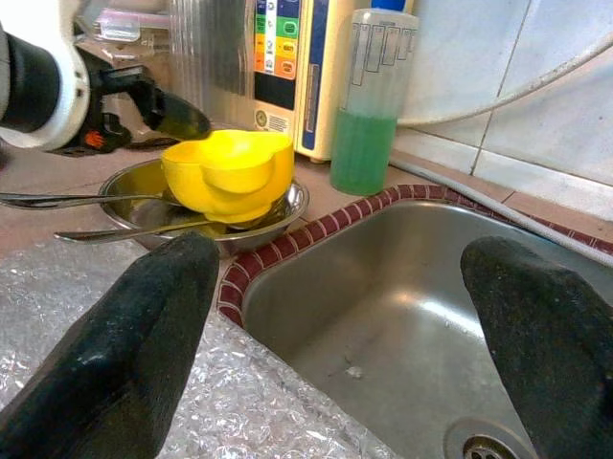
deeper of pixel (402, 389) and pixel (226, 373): Pixel (402, 389)
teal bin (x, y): Not in view
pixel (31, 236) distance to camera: 284 millimeters
